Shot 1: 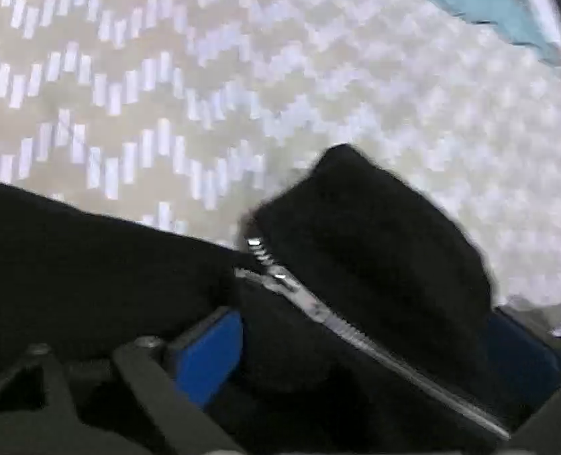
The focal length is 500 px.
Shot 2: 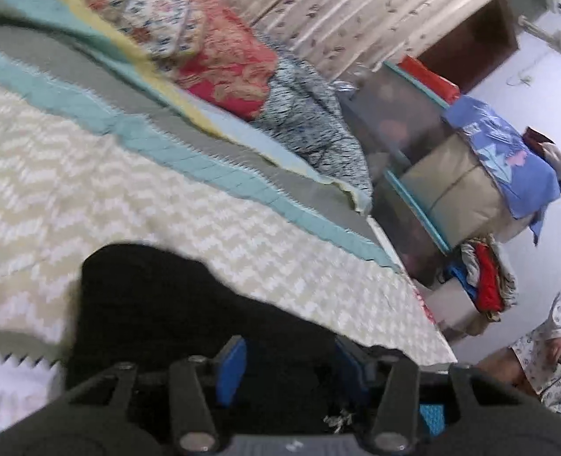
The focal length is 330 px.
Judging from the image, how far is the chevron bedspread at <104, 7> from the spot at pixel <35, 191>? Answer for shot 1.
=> Best guess: 9.1 cm.
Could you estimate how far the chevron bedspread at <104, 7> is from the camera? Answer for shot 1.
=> It's 19.7 cm away.
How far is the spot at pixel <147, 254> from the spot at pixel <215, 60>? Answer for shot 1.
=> Around 10.4 cm.
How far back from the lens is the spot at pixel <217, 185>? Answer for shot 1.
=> It's roughly 20.4 cm from the lens.
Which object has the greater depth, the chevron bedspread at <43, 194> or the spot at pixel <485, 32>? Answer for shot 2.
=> It would be the spot at pixel <485, 32>.
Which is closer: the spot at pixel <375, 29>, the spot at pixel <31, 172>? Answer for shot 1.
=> I'd say the spot at pixel <31, 172>.
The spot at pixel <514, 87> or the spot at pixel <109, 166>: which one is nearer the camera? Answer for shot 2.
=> The spot at pixel <109, 166> is nearer.
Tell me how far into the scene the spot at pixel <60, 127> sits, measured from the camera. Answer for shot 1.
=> Roughly 17.3 cm from the viewpoint.
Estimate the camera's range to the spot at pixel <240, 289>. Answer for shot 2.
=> Roughly 33.4 cm.
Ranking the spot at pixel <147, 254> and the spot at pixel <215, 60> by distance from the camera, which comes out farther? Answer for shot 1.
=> The spot at pixel <215, 60> lies farther out.
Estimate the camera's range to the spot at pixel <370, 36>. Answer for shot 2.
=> The camera is 135.2 cm from the spot at pixel <370, 36>.
